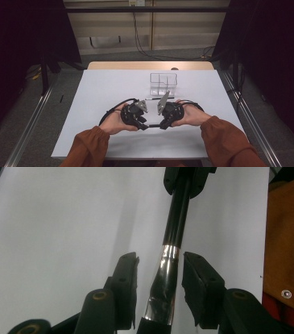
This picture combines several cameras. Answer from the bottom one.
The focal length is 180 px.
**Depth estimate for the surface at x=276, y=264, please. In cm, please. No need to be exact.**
23cm

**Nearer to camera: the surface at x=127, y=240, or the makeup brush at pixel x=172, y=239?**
The makeup brush at pixel x=172, y=239

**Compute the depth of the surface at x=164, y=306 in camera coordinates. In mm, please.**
90mm

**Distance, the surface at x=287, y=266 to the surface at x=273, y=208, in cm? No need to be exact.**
8cm

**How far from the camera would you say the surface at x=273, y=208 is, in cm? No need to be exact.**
25cm

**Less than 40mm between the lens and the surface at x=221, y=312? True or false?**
False

